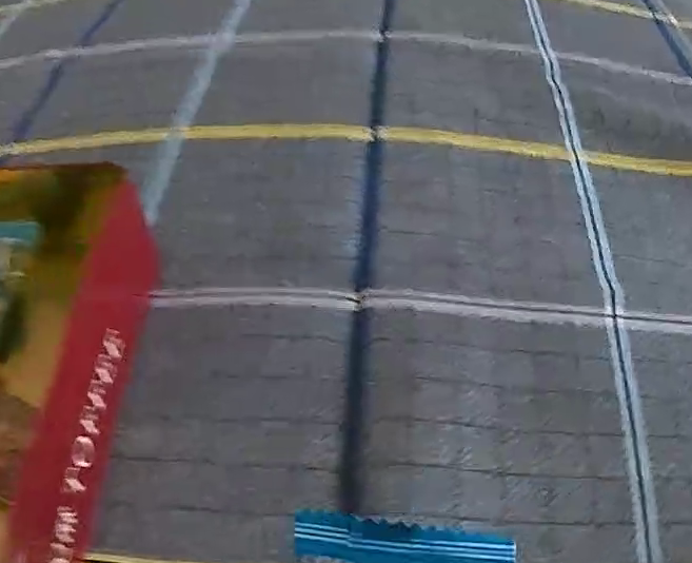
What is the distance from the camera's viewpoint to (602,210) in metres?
0.290

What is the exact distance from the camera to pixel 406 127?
0.328 m

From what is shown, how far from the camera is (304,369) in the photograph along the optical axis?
23.3cm

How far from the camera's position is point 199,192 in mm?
298

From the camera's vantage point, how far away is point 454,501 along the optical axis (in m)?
0.199

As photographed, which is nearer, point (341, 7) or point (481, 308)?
point (481, 308)

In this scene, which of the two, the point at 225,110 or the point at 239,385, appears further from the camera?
the point at 225,110

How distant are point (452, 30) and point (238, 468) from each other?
1.049 ft

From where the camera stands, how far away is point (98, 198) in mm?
250

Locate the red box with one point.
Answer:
(52, 521)

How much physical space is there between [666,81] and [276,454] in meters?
0.347

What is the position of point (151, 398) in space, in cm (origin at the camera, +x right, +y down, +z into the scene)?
(-7.2, 4.0, 22.7)

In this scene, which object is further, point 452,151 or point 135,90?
point 135,90

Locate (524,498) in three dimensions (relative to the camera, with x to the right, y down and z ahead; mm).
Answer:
(58, 70, 199)

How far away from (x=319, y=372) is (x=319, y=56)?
0.224 metres

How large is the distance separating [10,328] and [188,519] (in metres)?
0.119

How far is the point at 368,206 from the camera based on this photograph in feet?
0.948

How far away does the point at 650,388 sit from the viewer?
0.740 ft
